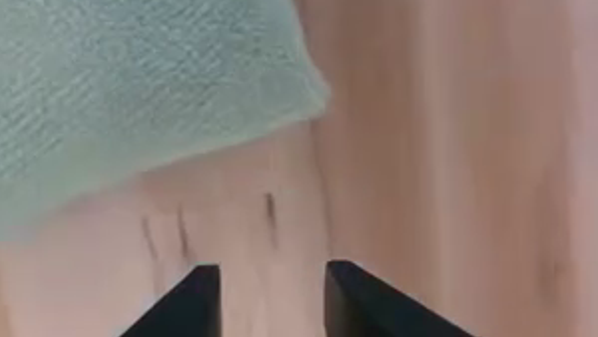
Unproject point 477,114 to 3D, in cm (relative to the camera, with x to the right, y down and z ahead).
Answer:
(5.1, -1.6, 19.9)

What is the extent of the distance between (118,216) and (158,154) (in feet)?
0.128

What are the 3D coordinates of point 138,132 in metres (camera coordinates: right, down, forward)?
(-0.037, -0.008, 0.146)

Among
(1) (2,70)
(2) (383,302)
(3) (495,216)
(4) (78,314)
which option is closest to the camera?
(2) (383,302)

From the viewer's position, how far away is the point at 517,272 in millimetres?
212

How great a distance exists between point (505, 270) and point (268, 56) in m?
0.111

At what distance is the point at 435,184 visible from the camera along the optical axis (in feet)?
0.656

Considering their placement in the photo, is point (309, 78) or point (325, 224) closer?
point (309, 78)

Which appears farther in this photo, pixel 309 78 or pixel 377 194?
pixel 377 194

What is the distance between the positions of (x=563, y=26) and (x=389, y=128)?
5.8cm

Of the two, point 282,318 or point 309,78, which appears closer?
point 309,78

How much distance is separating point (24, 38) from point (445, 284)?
0.467 feet

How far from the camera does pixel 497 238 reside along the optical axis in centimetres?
20.8

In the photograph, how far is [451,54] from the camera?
0.634 ft

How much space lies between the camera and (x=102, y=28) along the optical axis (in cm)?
13.7

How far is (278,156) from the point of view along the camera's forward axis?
188 millimetres

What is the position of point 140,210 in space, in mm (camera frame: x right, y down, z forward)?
(-46, 12, 182)

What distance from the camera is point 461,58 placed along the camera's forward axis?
0.194 meters

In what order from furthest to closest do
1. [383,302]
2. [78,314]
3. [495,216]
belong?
[495,216], [78,314], [383,302]

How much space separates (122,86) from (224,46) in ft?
0.080

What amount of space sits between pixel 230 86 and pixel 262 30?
14mm

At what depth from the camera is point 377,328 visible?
8.1cm

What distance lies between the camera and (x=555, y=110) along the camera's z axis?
8.03 inches
